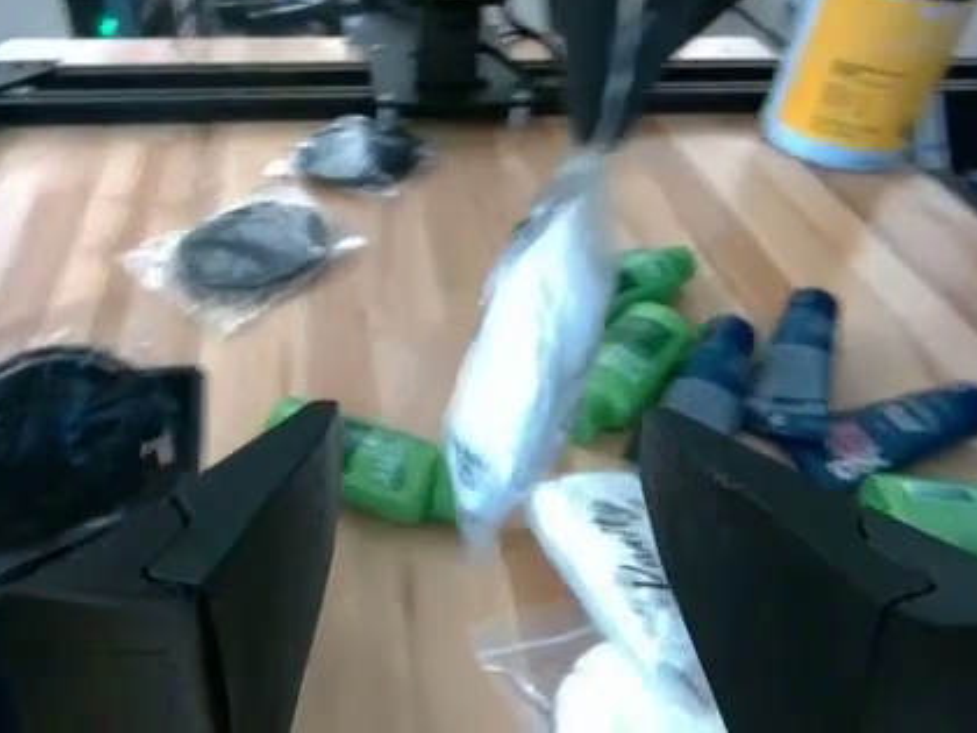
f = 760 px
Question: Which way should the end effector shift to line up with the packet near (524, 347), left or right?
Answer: Right.

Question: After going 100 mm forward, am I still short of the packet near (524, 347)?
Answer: No.

